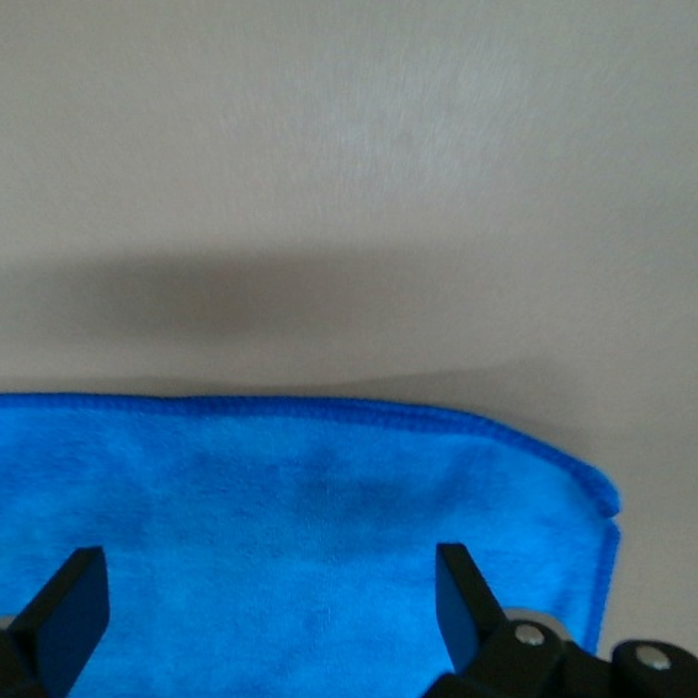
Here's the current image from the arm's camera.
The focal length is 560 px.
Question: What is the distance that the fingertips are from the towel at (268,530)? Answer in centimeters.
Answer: about 5.2 cm

